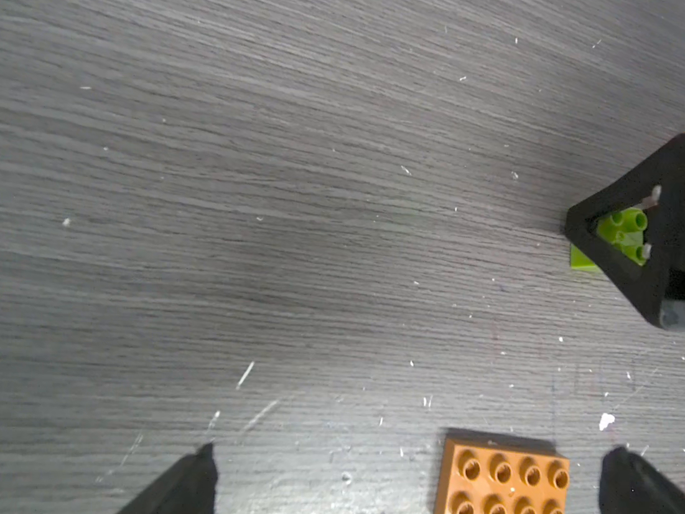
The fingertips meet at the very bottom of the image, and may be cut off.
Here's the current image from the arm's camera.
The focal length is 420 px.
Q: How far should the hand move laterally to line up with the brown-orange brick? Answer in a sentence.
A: With respect to the gripper tips, the lateral displacement of the brown-orange brick is 0.047 m to the right.
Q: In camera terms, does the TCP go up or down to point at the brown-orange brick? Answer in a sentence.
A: From the wrist cam's viewpoint, getting the tool on the brown-orange brick means going down.
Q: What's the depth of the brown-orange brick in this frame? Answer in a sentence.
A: The brown-orange brick has a depth from the camera of 0.188 m.
